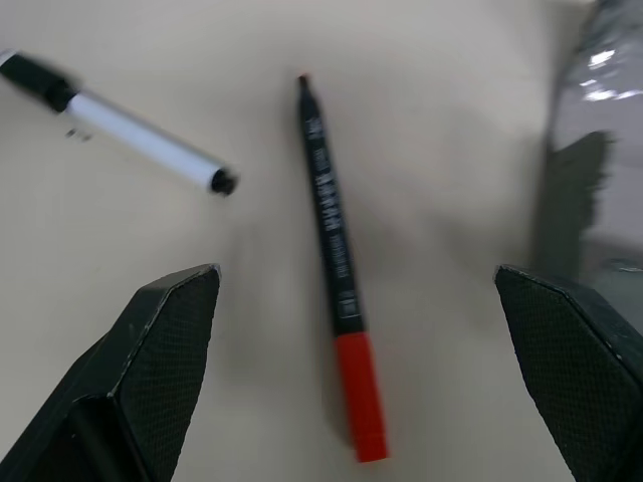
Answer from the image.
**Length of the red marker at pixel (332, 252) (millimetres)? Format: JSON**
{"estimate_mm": 132}

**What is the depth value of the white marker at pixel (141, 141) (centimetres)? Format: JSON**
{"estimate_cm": 14.7}

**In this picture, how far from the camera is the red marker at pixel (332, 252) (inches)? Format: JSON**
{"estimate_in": 5.0}

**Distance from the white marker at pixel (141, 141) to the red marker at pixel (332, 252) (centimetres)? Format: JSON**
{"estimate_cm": 8.4}

